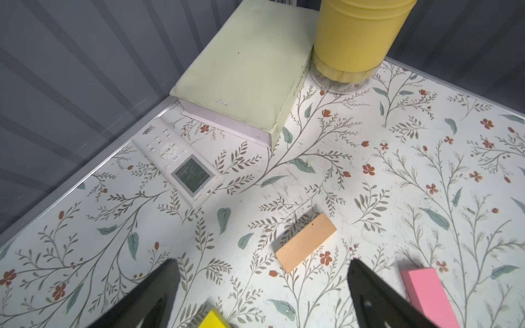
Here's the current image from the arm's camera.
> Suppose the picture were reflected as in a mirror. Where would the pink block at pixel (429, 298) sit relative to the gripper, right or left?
left
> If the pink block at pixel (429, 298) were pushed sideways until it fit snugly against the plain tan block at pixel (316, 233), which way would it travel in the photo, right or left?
left
